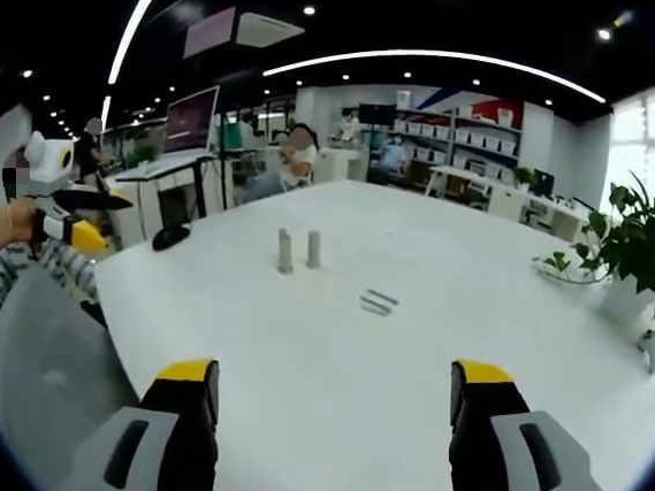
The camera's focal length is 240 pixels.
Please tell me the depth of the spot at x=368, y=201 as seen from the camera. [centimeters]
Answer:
87.7
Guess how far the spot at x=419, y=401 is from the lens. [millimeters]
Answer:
198
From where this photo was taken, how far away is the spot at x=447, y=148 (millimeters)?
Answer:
4495
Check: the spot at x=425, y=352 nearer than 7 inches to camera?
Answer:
No.
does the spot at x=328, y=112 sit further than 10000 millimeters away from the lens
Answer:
No.
